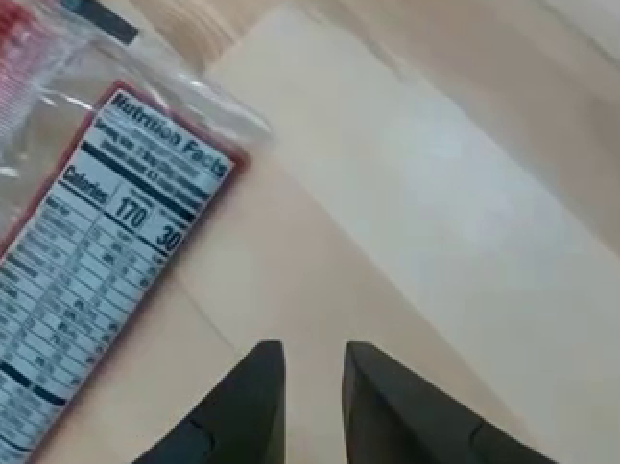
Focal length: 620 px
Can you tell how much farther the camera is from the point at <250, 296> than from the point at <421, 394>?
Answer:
My estimate is 82 mm.
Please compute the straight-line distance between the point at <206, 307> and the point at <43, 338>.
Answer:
The distance is about 45 mm.
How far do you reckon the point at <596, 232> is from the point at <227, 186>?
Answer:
About 94 mm apart.
